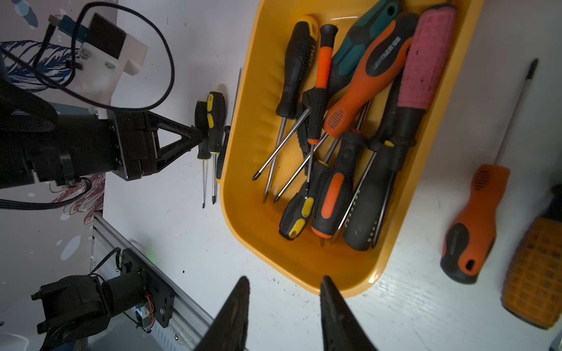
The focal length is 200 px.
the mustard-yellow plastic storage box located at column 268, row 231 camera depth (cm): 21.1
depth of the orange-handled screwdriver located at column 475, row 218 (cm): 14.2
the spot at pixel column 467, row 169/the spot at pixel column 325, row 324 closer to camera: spot at pixel column 325, row 324
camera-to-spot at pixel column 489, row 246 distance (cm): 13.7
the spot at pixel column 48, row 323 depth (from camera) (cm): 26.8
